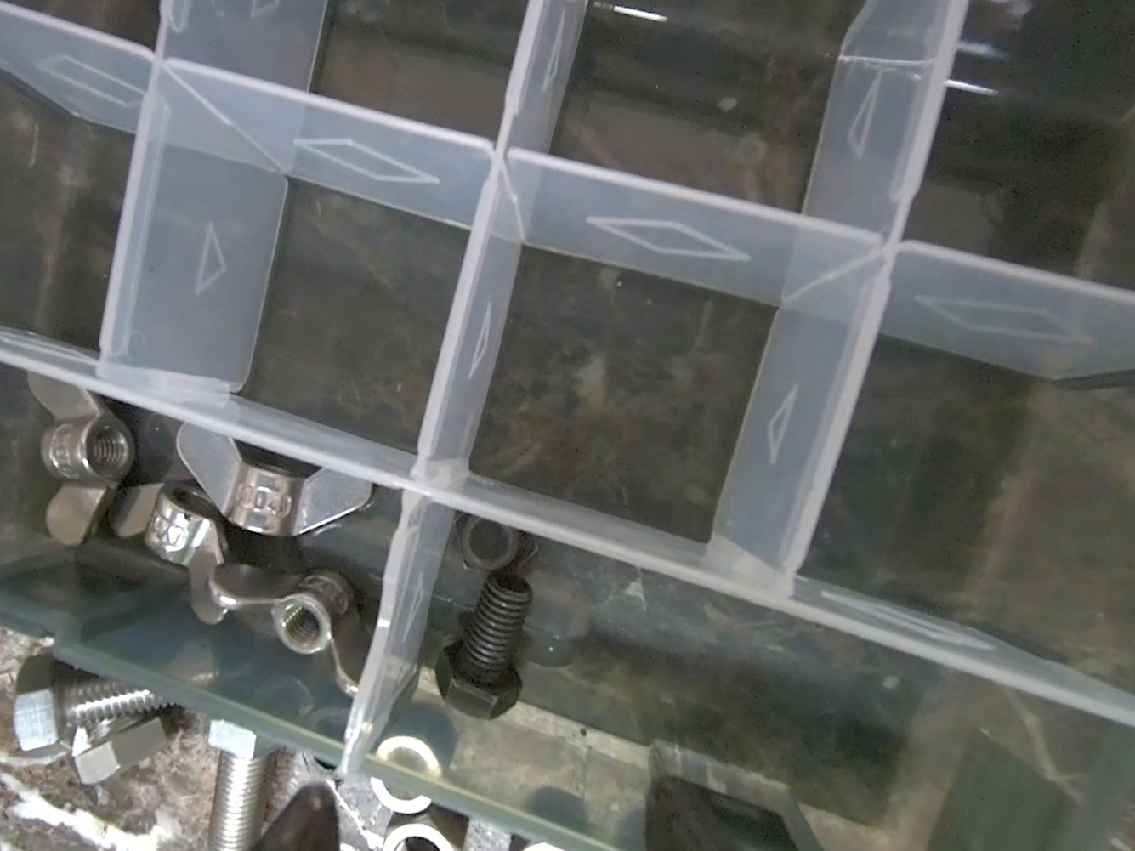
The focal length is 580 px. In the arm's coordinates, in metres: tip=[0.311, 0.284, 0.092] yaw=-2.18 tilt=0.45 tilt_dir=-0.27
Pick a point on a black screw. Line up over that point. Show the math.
Black screw: at (487, 633)
Where the gripper would land: (529, 653)
Error right in the image ≈ -0.010 m
Error up in the image ≈ 0.010 m
Image right, in the arm's axes = (cos(yaw), sin(yaw)) = (cos(-2.18), sin(-2.18)) = (-0.572, -0.820)
Image up, in the arm's axes = (-sin(yaw), cos(yaw)) = (0.820, -0.572)
Move = error right * image right + error up * image up = -0.010 * (-0.572, -0.820) + 0.010 * (0.820, -0.572) = (0.014, 0.002) m
New position = tip + move = (0.311, 0.284) + (0.014, 0.002) = (0.325, 0.286) m
Distance to move = sqrt(0.014^2 + 0.002^2) = 0.014 m
Lined up already (within 0.02 m)? 0.014 < 0.02, so yes
